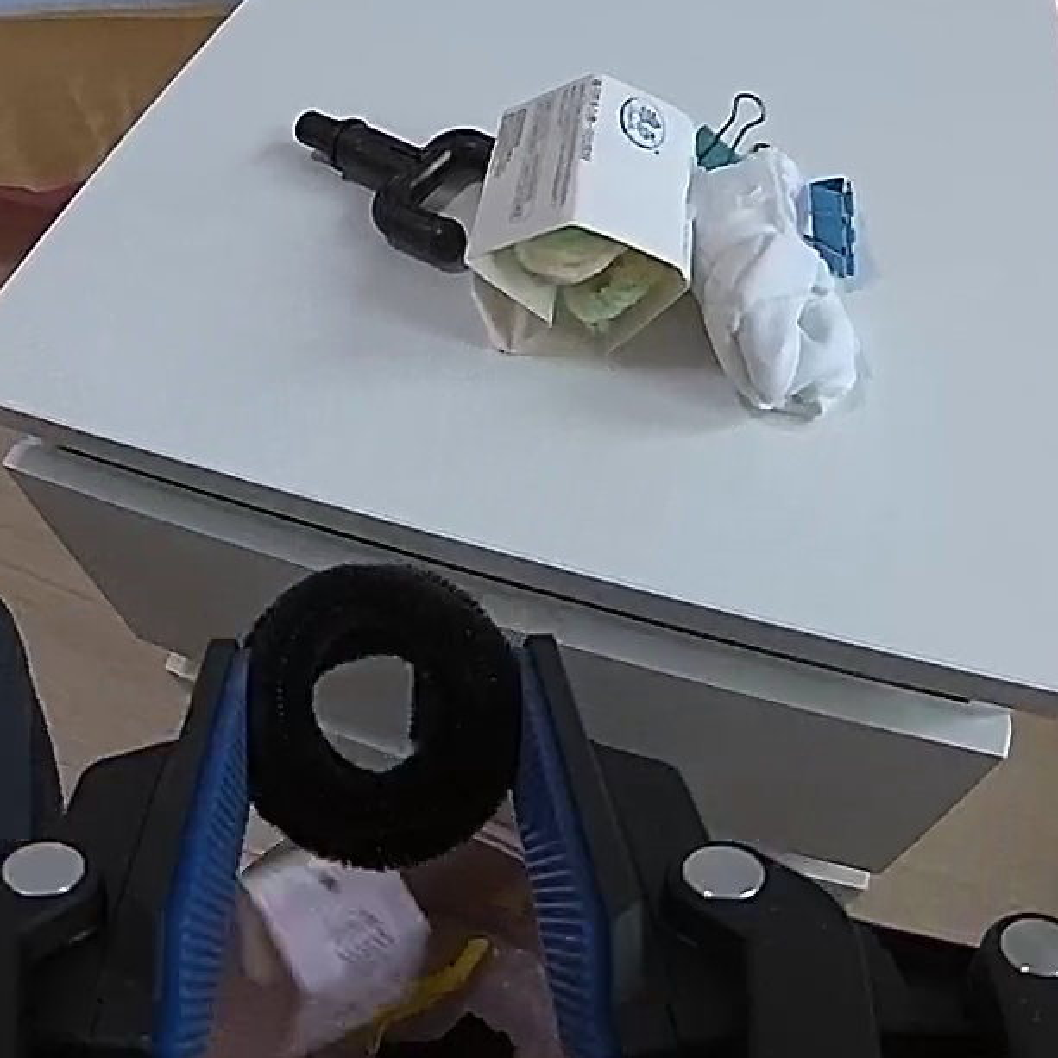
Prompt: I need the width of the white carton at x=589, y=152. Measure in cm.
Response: For the white carton at x=589, y=152, the width is 5.6 centimeters.

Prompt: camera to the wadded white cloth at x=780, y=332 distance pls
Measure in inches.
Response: The camera sees the wadded white cloth at x=780, y=332 at a depth of 9.7 inches.

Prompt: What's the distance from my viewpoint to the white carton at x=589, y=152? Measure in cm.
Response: The depth of the white carton at x=589, y=152 is 26.7 centimeters.

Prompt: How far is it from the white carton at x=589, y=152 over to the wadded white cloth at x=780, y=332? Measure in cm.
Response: The Euclidean distance from the white carton at x=589, y=152 to the wadded white cloth at x=780, y=332 measures 6.8 centimeters.

